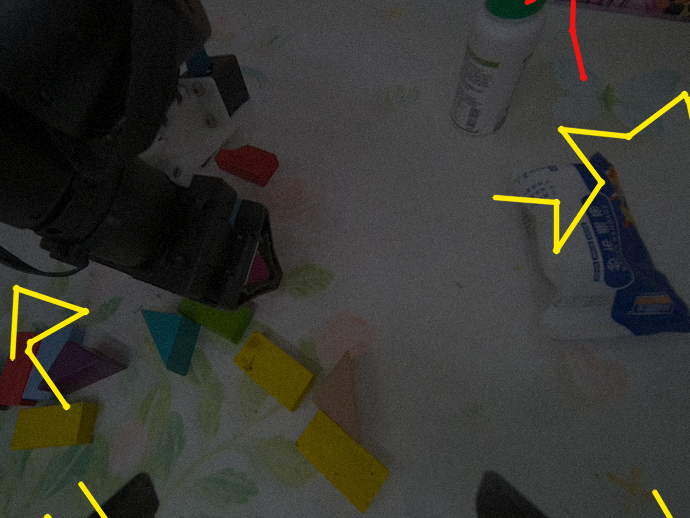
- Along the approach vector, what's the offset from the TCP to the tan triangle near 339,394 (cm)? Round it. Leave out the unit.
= 11
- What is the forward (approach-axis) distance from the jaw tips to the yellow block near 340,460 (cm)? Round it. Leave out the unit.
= 9
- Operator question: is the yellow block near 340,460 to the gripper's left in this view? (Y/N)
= N
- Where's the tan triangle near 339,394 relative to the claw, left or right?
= right
